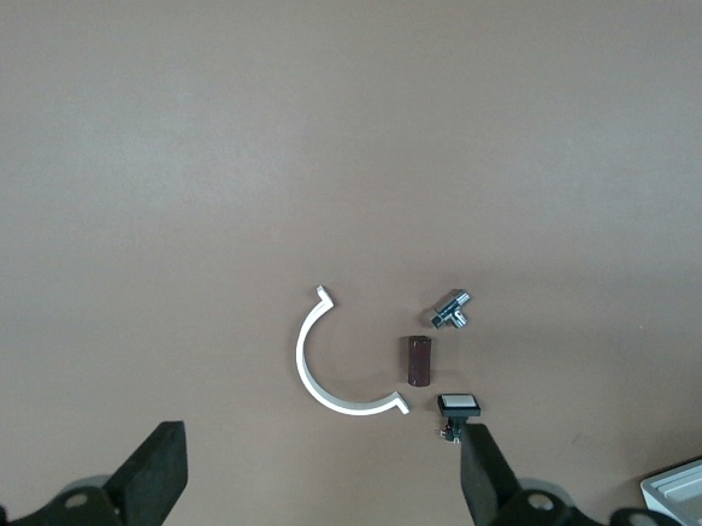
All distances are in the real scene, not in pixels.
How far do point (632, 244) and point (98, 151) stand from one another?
692mm

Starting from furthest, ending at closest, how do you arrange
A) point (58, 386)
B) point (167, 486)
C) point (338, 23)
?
point (58, 386)
point (338, 23)
point (167, 486)

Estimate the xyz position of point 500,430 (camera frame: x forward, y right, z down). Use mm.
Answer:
(632, 205, 230)

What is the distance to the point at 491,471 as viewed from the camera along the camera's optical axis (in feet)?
0.386

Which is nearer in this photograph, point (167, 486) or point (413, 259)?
point (167, 486)

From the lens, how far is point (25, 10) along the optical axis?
0.557 meters

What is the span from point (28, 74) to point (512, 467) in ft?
2.637

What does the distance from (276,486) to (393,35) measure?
60.8 centimetres

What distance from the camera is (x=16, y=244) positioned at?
58.8 cm

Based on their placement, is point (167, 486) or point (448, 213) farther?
point (448, 213)

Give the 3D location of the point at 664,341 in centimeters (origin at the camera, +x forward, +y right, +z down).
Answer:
(62.3, 42.5, 10.6)

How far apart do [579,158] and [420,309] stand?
27.9cm

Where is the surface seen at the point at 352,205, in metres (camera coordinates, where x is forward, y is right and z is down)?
(0.592, 0.002, -0.073)

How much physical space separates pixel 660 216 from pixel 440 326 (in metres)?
0.321

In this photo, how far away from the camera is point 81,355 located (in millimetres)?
607

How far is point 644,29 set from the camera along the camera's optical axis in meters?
0.576

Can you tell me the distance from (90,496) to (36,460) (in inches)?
26.35

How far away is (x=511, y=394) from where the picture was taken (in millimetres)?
626

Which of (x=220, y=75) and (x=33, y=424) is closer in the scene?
(x=220, y=75)

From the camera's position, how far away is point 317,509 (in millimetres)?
639

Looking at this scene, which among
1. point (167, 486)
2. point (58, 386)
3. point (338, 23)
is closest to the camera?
point (167, 486)

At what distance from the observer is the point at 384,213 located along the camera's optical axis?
1.950ft

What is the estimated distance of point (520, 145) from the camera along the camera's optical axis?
588 millimetres
